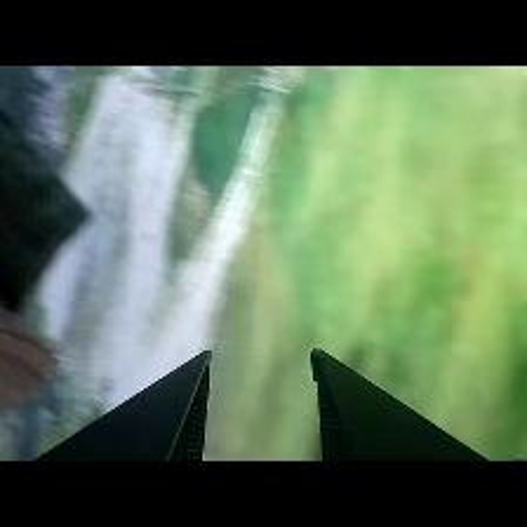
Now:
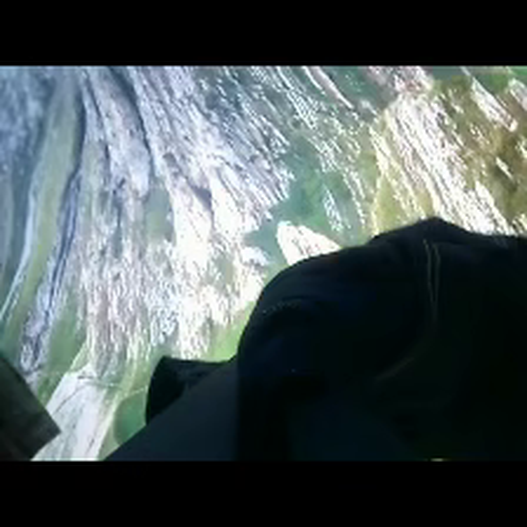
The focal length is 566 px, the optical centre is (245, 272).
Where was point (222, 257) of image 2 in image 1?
out of view
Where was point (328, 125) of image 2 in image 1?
out of view
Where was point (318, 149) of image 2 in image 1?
out of view
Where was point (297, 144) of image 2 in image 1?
out of view
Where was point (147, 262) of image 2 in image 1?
out of view
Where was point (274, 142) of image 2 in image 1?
out of view
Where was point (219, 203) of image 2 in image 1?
out of view
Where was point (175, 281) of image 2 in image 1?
out of view
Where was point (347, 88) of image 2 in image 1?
out of view
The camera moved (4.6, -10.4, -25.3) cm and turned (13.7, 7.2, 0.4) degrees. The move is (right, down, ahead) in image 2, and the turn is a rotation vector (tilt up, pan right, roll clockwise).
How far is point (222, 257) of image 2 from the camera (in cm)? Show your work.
Same point in image 1: out of view, so can't triangulate
Depth ≈ 54.1 cm
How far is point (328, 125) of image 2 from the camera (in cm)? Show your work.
Same point in image 1: out of view, so can't triangulate
Depth ≈ 52.7 cm
